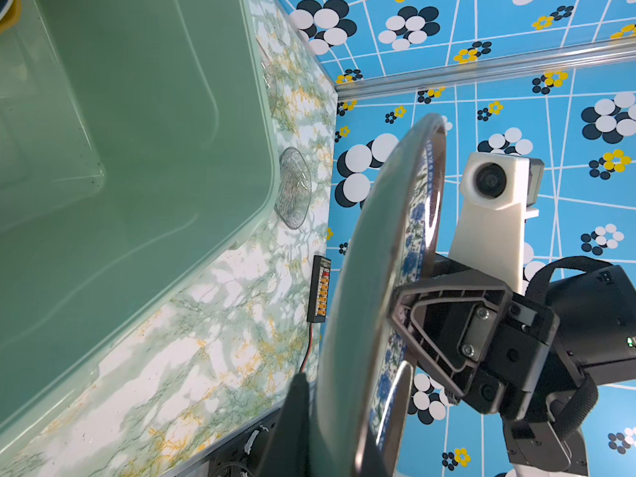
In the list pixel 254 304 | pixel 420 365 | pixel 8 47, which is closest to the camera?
pixel 420 365

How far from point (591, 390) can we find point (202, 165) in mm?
345

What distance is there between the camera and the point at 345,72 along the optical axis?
0.858 meters

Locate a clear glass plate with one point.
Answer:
(292, 194)

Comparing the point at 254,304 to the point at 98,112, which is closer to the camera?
the point at 98,112

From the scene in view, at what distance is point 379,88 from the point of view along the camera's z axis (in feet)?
2.896

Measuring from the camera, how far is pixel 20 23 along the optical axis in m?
0.251

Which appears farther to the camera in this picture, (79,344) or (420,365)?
(420,365)

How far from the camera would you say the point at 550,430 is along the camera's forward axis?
0.259m

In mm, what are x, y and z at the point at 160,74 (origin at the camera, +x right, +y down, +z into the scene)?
(-129, -127, 254)

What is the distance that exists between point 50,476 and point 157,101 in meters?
0.329

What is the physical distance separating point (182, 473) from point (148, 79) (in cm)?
46.0

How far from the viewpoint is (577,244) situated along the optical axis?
69.2cm

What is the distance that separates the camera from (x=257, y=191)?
26.4 centimetres

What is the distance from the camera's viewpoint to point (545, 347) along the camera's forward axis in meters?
0.189

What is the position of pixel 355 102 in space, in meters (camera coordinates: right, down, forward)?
(0.111, -0.381, 0.935)

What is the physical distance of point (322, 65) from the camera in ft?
2.735

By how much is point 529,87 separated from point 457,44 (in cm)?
20.2
